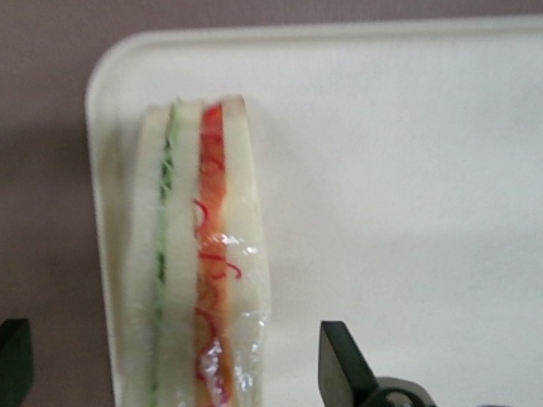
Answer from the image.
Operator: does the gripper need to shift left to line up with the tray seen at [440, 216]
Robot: no
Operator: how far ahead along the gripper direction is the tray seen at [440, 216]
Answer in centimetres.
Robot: 8.6 cm
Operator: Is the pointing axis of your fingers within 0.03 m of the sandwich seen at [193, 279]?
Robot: yes
